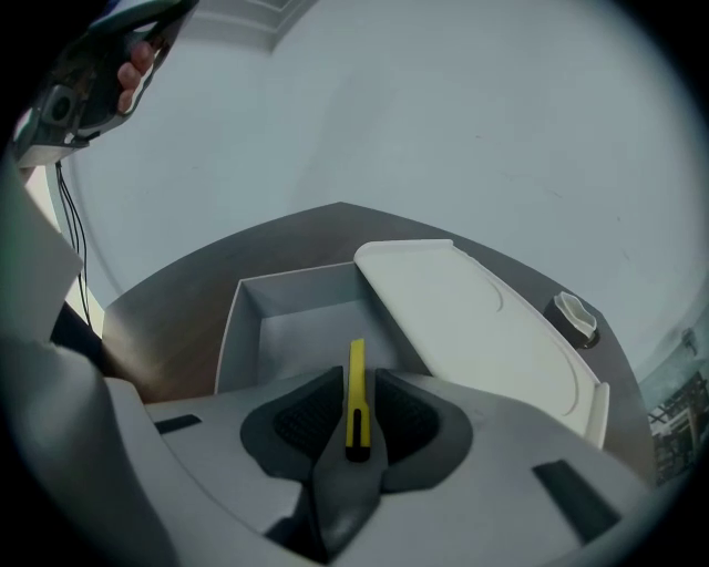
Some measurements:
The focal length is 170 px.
Give the 3D distance separating the spot at (236, 261) and the spot at (216, 193). Roughly is fine.
=> 590 mm
Report the point-to-point distance between the spot at (304, 290) and the spot at (232, 331). Roughly is fine.
=> 83 mm
Between the spot at (297, 196) and the spot at (465, 264), how far is it? Roughly is fine.
=> 931 mm
What's the camera depth reading for the spot at (236, 261)? Roughly is fine.
=> 283 mm
Camera distance of the spot at (287, 168)? Roughly is fine.
=> 710 mm
Answer this for the image: the spot at (465, 264) closer to the camera than the spot at (232, 331)?
=> no
Does the spot at (297, 196) lie farther from the camera than the spot at (216, 193)?
=> yes
